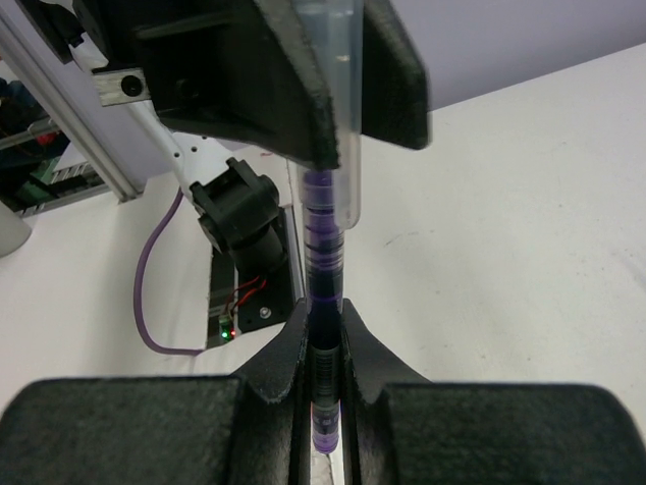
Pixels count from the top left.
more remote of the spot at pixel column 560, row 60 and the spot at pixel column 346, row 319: spot at pixel column 560, row 60
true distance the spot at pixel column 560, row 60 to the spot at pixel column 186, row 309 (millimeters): 737
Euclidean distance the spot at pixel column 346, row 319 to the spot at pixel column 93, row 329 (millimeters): 539
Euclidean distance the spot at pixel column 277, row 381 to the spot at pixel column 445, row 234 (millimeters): 449
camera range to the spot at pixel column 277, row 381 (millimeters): 73
